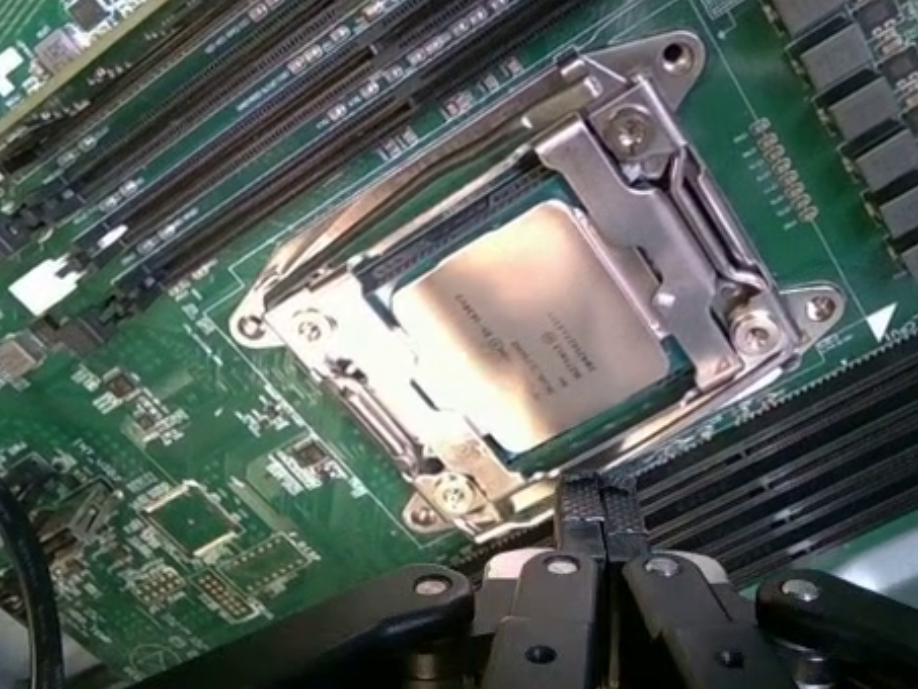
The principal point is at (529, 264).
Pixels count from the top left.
In cm, what is the displacement from the camera's optical center to the cpu? Use the axes x right, y down, z forward.

0.1, 1.1, 14.4

